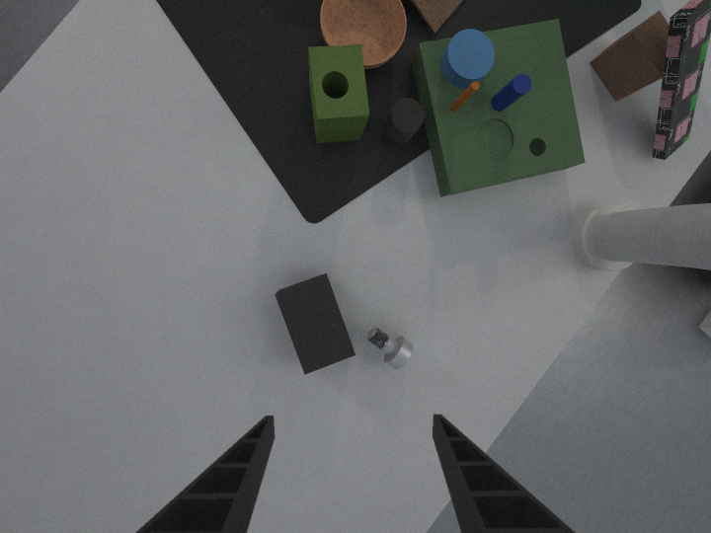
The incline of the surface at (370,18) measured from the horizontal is 0°.
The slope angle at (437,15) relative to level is 20°.
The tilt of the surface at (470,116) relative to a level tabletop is 0°.
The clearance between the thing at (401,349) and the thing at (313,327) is 0.019m.
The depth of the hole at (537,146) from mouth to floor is 0.013m.
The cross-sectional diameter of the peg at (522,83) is 0.021m.
